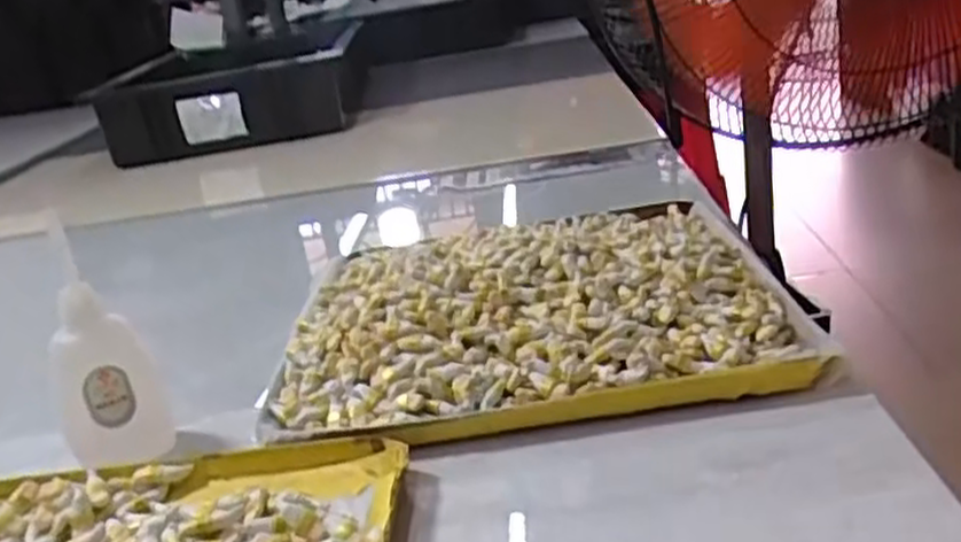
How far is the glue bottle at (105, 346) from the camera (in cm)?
37.0
